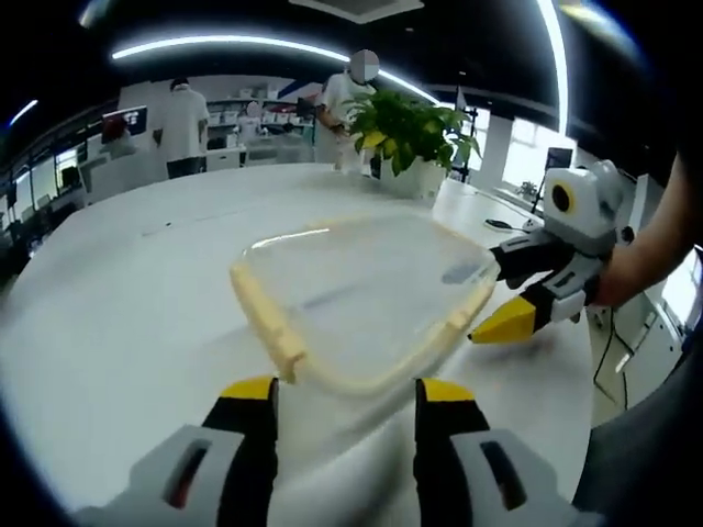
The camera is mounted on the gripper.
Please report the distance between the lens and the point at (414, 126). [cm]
48.2 cm from the camera.
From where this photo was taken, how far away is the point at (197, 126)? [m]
The depth is 1.563 m.
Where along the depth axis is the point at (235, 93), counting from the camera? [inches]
133.9 in or so.
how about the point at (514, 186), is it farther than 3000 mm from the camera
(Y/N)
Y
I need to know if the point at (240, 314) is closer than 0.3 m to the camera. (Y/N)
Y
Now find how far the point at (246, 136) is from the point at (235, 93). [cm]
Just about 168.1 cm.
